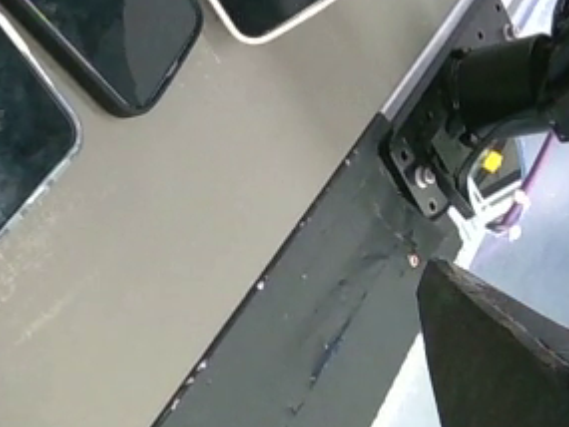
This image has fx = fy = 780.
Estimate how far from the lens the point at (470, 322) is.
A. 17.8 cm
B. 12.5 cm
B.
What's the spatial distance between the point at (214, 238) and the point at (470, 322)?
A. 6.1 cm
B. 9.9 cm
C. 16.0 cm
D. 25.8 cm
D.
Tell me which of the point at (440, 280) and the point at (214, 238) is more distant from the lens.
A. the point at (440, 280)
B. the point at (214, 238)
B.
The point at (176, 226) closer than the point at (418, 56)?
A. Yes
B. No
A.
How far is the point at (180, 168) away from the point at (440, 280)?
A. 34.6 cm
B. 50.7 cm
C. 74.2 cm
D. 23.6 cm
D.
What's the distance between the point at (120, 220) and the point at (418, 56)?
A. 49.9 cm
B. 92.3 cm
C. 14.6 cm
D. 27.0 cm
D.
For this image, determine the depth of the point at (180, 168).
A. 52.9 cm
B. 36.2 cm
B.
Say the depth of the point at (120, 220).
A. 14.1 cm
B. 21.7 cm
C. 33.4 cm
C.
